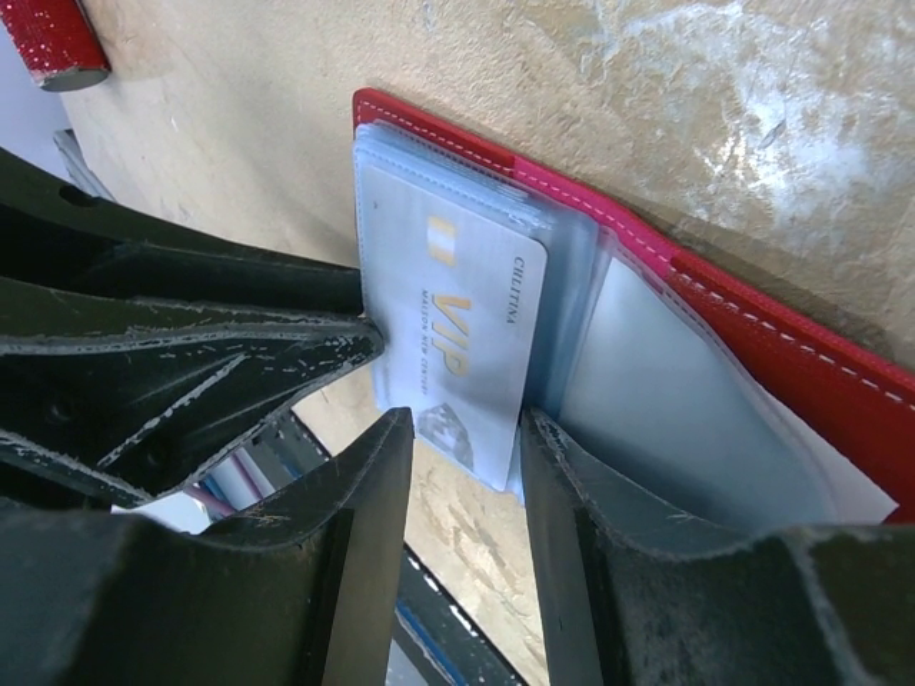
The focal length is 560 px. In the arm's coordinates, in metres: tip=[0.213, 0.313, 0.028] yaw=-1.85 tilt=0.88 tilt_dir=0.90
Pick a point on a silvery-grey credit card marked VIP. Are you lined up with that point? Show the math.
Silvery-grey credit card marked VIP: at (458, 322)
Where the gripper would land if it went straight down: (478, 411)
Gap right in the picture ≈ -0.005 m
Gap up in the picture ≈ 0.027 m
Picture right, in the arm's axes = (cos(yaw), sin(yaw)) = (cos(-1.85), sin(-1.85)) = (-0.276, -0.961)
Picture up, in the arm's axes = (-sin(yaw), cos(yaw)) = (0.961, -0.276)
Move = gap right · picture right + gap up · picture up = -0.005 · (-0.276, -0.961) + 0.027 · (0.961, -0.276) = (0.027, -0.003) m
Target = tip + move = (0.213, 0.313) + (0.027, -0.003) = (0.240, 0.310) m
Length of the move = √(0.027² + (-0.003)²) = 0.027 m
Lined up (within 0.02 m)? 0.027 ≥ 0.02, so no
